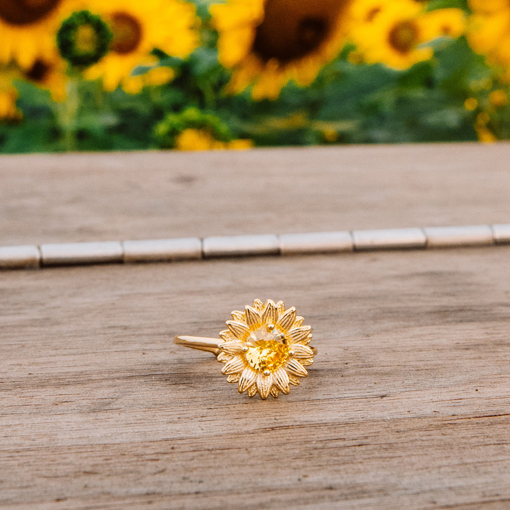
### Camera distance of the point at (4, 451), in cm? Roughly is fine. Reply in plain English.
12 cm.

### Is the gold sunflower ring at (261, 349) more than 9 cm from where the picture was taken? Return a boolean.
true

### Give me the direct distance from the point at (359, 442) to the yellow gemstone at (267, 349). Give it in cm. Roughly is fine. Reply in plain English.
About 2 cm, straight-line.

### distance from the gold sunflower ring at (261, 349) to the point at (319, 458), in cm? Roughly is fine. Reply in plain English.
Straight line: 2 cm.

### How far is the yellow gemstone at (267, 349) from me, looking through this camera, in cm? Roughly is fine. Reply in plain English.
The depth is 13 cm.

### Estimate depth: the point at (268, 509). Give it in cm. Roughly is fine. Reply in plain English.
Maybe 11 cm.

